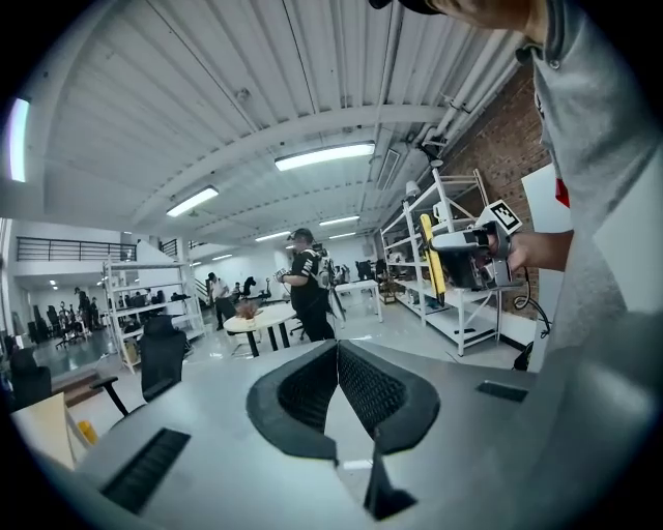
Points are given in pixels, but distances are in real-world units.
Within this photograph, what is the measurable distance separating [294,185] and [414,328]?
344.2cm

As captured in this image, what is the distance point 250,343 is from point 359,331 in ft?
5.853

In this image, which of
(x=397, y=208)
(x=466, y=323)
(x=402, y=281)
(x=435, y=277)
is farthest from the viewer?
(x=397, y=208)

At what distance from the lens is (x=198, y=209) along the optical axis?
2.616m

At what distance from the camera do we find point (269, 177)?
96.10 inches

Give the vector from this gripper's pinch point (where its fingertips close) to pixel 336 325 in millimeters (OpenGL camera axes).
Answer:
(3, -1181, -2999)

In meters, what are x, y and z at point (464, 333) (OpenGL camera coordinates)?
(1.513, -0.804, -1.458)

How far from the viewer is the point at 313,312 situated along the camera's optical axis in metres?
1.622

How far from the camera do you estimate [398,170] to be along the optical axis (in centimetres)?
238.4

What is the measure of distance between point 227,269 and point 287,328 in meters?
3.462

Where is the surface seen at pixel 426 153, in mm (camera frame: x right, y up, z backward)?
(1061, 1314, -1465)

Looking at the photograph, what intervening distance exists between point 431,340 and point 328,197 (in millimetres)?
3581

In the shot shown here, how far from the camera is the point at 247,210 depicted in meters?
3.458

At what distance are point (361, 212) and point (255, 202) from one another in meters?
3.021

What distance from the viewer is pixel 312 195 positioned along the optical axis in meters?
3.411

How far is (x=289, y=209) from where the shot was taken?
3.950m

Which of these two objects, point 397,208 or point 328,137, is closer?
point 328,137

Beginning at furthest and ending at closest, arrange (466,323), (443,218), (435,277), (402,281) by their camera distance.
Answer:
(402,281)
(443,218)
(466,323)
(435,277)

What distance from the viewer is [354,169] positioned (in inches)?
105.80

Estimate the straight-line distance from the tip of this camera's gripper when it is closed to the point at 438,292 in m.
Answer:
0.188

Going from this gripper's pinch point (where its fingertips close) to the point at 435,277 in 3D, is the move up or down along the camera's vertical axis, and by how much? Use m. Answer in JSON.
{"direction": "up", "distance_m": 0.034}

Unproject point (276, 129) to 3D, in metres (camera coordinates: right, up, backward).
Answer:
(-0.683, 1.561, -1.412)

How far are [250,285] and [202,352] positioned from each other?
2941 millimetres

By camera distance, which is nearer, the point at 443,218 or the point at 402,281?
the point at 443,218

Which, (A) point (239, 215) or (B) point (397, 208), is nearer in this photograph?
(A) point (239, 215)

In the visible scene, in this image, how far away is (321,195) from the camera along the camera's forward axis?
3.489 metres

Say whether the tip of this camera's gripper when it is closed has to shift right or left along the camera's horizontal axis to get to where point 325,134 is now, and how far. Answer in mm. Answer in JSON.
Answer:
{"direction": "left", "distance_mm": 137}
